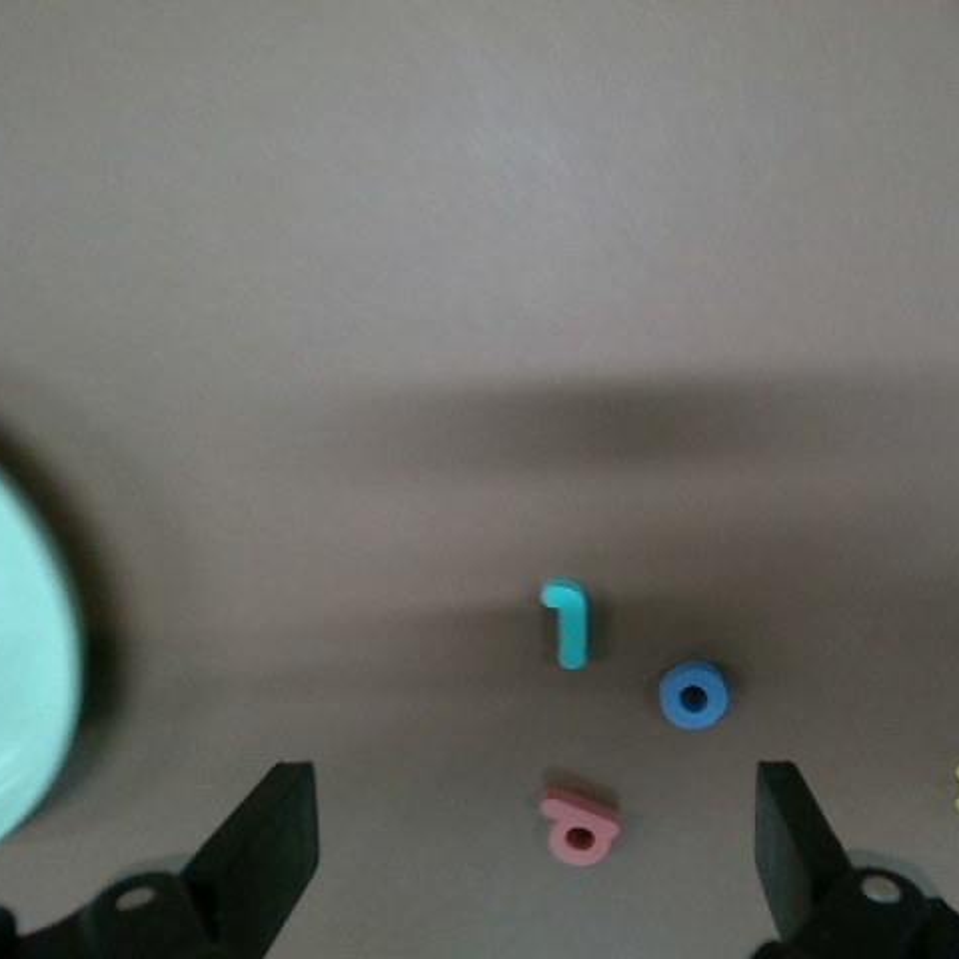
Input: The green plate @ 8,618 is on the left or the right of the end effector?
Output: left
Input: How deep is the green plate @ 8,618 relative to the fingertips, in the gripper's pointing direction, in inches? Digits only.
Output: 4.5
